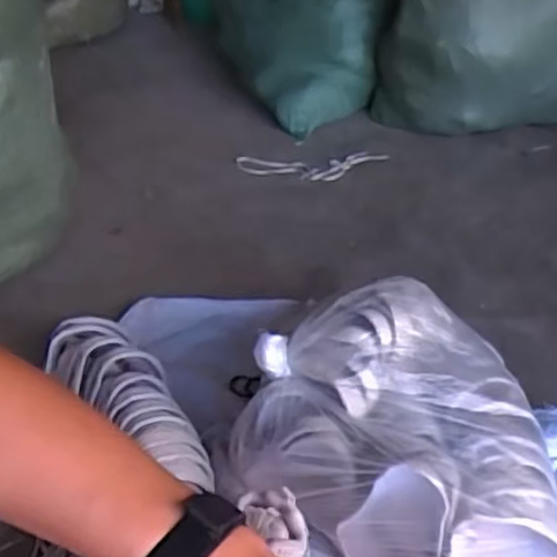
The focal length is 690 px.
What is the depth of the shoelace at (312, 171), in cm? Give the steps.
Opposite edges: (236, 165), (389, 159)
True size ≈ 39.6 cm
Apparent size = √((389 - 236)² + (165 - 159)²) = 153 px
Distance from the camera = focal length · true size / apparent size = 690 · 39.6 / 153 = 178.6 cm
